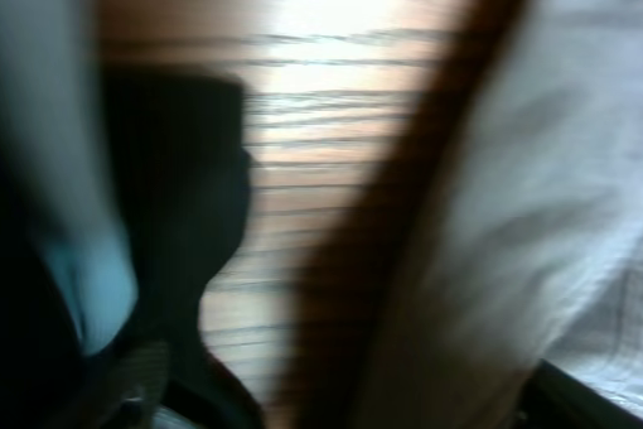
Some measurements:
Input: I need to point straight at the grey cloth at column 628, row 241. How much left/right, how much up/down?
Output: Right by 9.1 centimetres / up by 0.9 centimetres.
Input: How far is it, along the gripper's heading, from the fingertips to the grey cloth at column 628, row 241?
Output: 3.3 centimetres.
